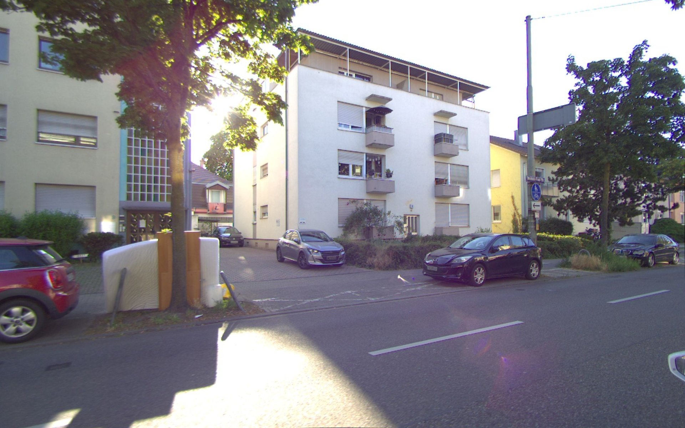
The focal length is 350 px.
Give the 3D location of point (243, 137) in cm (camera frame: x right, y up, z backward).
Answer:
(-266, 198, -919)

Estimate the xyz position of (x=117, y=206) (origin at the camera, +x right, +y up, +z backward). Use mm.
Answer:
(-9522, 418, -14694)

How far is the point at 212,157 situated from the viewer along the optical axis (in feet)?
175

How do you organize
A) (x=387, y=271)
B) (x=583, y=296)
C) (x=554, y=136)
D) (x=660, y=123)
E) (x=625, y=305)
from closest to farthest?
(x=625, y=305)
(x=583, y=296)
(x=387, y=271)
(x=660, y=123)
(x=554, y=136)

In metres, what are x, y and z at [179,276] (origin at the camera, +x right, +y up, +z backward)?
(-3.14, -1.08, -6.65)

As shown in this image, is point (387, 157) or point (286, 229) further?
point (387, 157)

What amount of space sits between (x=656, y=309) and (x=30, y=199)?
748 inches

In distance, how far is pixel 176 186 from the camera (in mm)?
6575

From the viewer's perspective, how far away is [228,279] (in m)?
10.4

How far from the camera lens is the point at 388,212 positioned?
2282 cm

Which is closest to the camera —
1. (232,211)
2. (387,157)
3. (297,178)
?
(297,178)

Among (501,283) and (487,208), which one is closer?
(501,283)

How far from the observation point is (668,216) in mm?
47341

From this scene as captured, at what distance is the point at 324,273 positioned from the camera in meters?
11.8

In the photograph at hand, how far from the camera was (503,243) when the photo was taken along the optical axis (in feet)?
39.3

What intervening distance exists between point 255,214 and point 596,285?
21.3m

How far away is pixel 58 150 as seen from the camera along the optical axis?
13738 millimetres

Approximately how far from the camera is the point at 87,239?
13.6 meters

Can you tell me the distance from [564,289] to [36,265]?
1079 centimetres

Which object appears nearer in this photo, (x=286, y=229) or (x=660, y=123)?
(x=660, y=123)

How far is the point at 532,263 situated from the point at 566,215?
27.4m

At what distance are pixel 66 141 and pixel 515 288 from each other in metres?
17.0

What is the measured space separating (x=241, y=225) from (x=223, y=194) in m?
10.2
